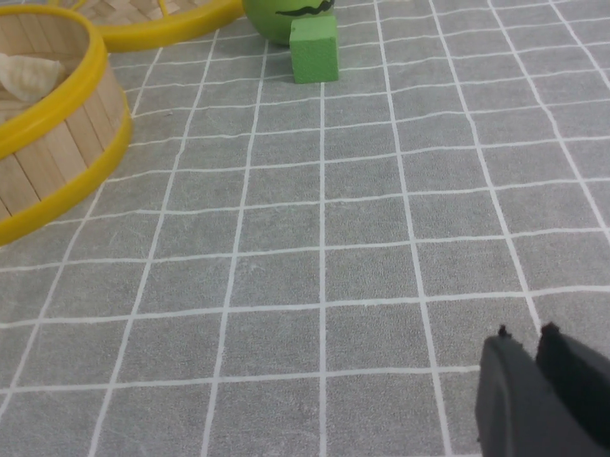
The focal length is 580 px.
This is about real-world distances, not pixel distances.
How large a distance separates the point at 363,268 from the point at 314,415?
8.6cm

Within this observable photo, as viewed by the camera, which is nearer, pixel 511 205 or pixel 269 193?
pixel 511 205

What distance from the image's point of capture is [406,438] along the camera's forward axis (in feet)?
0.753

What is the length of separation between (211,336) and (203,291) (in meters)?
0.031

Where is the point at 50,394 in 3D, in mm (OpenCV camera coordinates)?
(-118, 77, 265)

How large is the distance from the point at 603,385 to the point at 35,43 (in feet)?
1.585

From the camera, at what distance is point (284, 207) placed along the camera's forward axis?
0.343 m

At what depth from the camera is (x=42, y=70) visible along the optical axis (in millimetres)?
407

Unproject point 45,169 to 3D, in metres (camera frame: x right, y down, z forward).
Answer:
(-0.155, -0.035, 0.344)

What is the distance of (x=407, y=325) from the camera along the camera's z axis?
0.886ft

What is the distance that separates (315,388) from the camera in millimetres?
251

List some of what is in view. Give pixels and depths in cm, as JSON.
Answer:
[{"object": "steamer", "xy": [0, 184], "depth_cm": 32.9}]

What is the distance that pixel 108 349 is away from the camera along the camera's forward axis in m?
0.280

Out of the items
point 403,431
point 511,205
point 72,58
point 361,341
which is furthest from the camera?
point 72,58

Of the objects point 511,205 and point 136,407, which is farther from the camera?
point 511,205

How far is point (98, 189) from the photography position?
378 millimetres

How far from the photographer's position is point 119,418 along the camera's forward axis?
0.251 m

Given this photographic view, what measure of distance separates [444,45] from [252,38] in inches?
6.60
